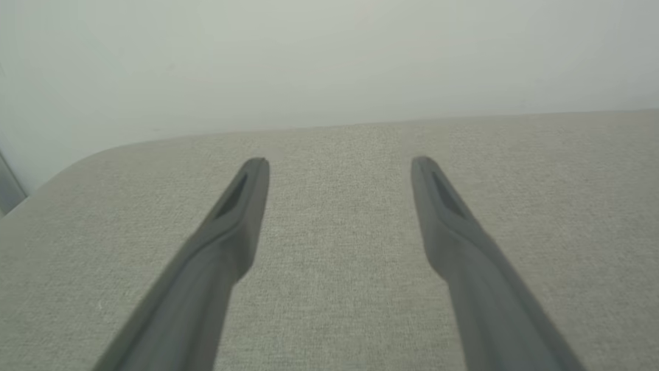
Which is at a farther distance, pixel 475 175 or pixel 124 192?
pixel 124 192

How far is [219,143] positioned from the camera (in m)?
0.441

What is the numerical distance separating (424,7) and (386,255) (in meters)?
0.405

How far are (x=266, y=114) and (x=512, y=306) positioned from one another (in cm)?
59.3

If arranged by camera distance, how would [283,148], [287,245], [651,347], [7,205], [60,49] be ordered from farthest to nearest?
[7,205]
[60,49]
[283,148]
[287,245]
[651,347]

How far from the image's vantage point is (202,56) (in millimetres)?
568

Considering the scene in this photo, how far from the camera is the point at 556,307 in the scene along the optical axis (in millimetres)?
210

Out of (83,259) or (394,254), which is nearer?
(394,254)

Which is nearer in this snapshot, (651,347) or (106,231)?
(651,347)

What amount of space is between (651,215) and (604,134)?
0.134m

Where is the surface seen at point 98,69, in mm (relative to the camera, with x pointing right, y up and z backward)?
(-384, 192, -595)

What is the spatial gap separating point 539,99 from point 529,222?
403 mm

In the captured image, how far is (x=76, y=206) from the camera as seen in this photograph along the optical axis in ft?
1.200

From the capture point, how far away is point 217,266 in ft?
0.253

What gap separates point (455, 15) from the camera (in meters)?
0.500

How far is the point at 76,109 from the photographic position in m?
0.643

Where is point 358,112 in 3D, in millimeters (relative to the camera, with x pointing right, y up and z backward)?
(48, 125, -604)

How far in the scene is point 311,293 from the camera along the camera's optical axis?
0.789 ft

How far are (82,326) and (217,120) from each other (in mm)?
440

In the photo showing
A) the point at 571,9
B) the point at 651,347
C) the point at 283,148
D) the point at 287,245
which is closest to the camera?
the point at 651,347

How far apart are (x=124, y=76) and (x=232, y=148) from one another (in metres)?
0.320

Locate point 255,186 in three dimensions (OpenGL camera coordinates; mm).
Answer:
(-19, 0, -93)

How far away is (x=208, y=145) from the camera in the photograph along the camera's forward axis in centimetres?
44.1
